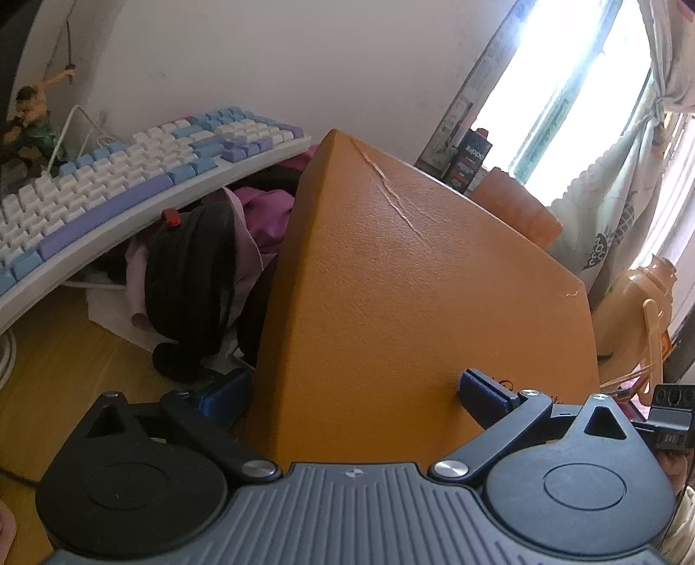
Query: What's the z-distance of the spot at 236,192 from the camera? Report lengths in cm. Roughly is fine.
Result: 27
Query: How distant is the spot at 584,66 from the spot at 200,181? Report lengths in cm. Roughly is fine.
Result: 78
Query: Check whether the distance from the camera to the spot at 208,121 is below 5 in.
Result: No.
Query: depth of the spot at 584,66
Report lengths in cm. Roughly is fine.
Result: 44
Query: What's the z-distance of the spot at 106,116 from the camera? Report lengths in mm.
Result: 297
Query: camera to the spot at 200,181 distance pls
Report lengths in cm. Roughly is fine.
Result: 22
